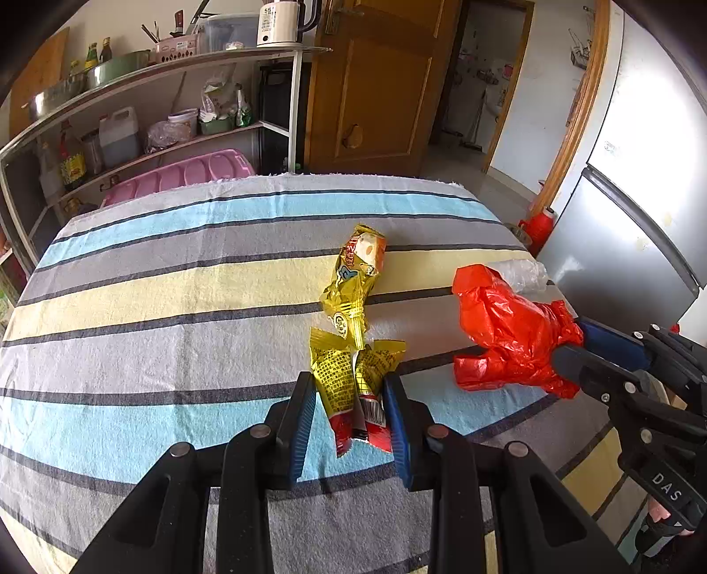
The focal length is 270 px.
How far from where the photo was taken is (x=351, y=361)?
114 mm

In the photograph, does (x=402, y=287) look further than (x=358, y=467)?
Yes

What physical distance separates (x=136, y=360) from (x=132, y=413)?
0.111 ft

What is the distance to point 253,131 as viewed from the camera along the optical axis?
3.130 ft

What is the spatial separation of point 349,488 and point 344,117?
1224mm

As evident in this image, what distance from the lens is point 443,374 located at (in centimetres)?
14.8

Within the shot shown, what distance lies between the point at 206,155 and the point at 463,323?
106.6cm

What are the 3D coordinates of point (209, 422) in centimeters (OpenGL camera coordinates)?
(-6.9, -5.6, -11.2)

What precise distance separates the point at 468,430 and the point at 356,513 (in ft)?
0.239

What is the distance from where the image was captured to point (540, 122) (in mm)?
1403

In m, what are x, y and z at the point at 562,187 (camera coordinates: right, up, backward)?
(0.931, 0.534, -0.828)

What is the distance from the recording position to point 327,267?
19.2cm

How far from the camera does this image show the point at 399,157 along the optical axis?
130.0cm

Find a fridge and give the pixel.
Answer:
(619,230)

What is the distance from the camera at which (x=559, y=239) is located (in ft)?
1.873

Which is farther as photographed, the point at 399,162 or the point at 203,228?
the point at 399,162

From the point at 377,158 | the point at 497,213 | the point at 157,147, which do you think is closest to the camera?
the point at 157,147

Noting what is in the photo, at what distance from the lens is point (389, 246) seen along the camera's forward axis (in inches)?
8.57
